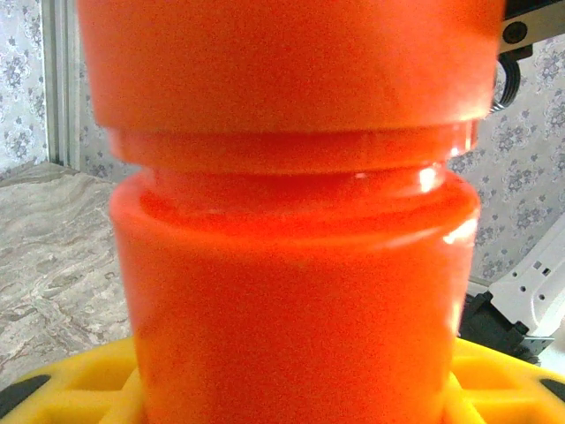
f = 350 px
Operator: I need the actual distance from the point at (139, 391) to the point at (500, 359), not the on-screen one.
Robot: 70 millimetres
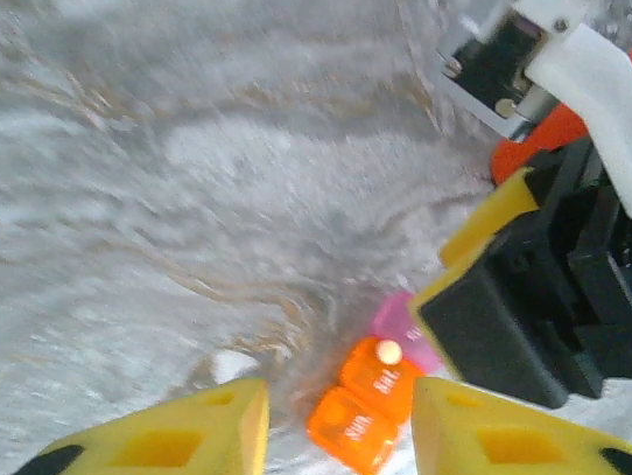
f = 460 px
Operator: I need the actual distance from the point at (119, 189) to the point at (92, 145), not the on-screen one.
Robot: 28 millimetres
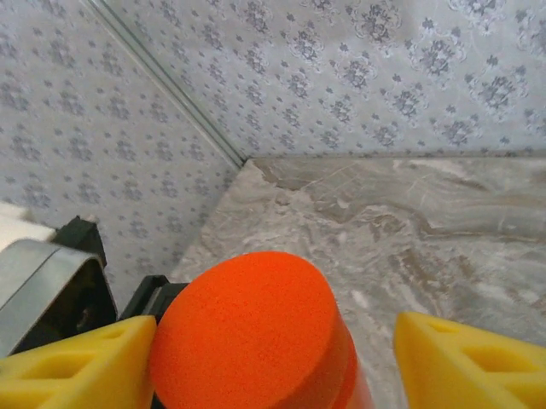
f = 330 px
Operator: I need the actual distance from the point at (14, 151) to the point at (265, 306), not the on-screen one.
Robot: 679 millimetres
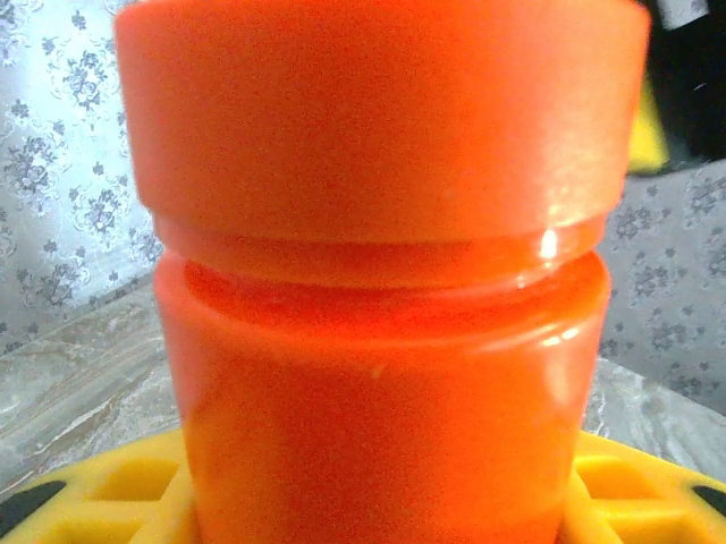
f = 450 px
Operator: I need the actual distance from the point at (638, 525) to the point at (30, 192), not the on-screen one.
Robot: 479 millimetres
